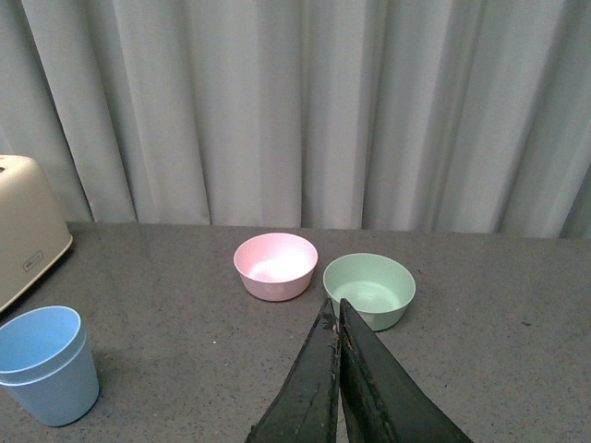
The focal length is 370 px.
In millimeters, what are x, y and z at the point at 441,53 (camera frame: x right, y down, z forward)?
(211, -251, 529)

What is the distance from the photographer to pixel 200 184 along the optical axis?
65.7 cm

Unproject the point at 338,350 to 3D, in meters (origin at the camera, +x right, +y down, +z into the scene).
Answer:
(0.009, 0.028, 0.081)

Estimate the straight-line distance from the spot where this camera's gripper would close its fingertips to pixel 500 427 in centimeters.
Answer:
36.7

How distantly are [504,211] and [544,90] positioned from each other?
219 mm

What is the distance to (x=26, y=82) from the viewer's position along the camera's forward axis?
558 millimetres

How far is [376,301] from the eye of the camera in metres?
0.509

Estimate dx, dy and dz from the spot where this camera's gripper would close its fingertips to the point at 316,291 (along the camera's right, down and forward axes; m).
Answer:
(0.021, 0.072, 0.431)

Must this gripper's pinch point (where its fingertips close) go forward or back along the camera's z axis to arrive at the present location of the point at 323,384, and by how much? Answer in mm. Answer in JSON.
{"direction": "back", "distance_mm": 32}

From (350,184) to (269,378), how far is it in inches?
14.21

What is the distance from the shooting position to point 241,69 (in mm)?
546

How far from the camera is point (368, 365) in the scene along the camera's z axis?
7.3 centimetres

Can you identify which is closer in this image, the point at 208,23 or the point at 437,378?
the point at 437,378

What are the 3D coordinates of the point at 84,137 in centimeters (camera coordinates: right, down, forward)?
(-34.1, -14.3, 58.7)

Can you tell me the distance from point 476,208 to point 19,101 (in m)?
0.786

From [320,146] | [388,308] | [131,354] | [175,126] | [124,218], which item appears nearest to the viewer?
[131,354]

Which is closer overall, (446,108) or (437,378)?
(437,378)

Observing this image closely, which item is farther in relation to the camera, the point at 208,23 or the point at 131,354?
the point at 208,23

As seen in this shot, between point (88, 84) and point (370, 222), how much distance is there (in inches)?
20.85

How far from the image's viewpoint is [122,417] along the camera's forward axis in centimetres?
36.8

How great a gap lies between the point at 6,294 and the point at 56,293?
0.061m

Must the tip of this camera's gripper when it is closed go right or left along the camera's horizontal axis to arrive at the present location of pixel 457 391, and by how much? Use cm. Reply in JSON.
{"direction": "right", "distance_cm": 16.5}

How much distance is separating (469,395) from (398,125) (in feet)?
1.364

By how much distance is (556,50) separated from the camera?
0.530 meters

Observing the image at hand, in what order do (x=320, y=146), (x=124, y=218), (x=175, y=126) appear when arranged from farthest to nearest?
(x=124, y=218)
(x=320, y=146)
(x=175, y=126)

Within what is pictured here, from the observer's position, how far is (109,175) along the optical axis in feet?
2.094

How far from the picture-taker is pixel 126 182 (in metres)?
0.665
